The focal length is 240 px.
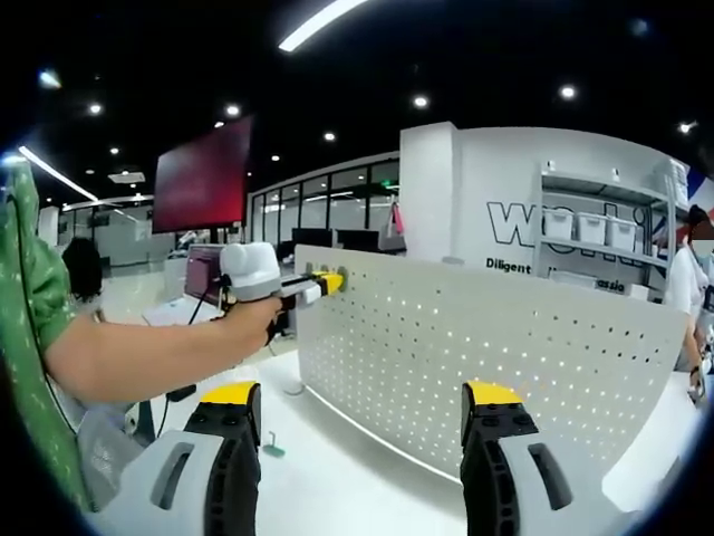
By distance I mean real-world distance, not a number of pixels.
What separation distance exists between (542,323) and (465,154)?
9.236ft

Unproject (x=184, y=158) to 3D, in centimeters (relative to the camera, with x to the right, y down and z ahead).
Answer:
(-66.2, -44.4, 61.7)

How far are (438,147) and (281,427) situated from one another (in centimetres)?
281.9

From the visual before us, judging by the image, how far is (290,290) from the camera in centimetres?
31.2

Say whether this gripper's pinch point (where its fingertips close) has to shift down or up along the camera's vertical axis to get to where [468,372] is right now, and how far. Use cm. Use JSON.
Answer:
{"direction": "down", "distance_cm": 7.1}

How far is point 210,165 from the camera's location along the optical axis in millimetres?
586

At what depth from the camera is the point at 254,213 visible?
5823 mm

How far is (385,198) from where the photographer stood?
3.765m

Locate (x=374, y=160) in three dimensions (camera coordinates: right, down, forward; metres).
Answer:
(0.232, -2.013, 3.746)

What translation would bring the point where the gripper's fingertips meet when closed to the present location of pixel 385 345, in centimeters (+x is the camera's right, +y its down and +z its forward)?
(2.8, 5.5, 23.7)

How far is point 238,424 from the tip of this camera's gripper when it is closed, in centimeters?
8.3

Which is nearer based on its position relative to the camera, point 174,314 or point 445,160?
point 174,314

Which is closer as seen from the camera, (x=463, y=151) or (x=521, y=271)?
(x=521, y=271)

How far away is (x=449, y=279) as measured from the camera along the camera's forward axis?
11.04 inches

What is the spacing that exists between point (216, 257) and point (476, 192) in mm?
2600

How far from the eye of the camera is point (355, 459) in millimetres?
348

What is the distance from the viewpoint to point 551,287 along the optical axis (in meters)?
0.192

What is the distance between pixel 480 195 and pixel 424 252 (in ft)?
3.109

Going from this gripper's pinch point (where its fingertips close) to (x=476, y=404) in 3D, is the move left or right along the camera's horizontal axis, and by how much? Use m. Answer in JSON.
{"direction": "right", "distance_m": 0.039}

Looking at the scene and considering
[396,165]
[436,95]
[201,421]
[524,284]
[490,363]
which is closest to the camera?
[201,421]

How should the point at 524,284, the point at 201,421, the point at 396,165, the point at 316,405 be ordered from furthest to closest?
the point at 396,165, the point at 316,405, the point at 524,284, the point at 201,421

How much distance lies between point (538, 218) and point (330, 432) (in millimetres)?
1957

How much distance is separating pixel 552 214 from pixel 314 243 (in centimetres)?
277.9

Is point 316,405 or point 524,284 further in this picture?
point 316,405

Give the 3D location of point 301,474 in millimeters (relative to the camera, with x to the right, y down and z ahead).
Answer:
(-105, 351, 300)

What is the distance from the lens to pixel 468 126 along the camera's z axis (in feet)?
7.444

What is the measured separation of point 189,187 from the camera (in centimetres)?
62.4
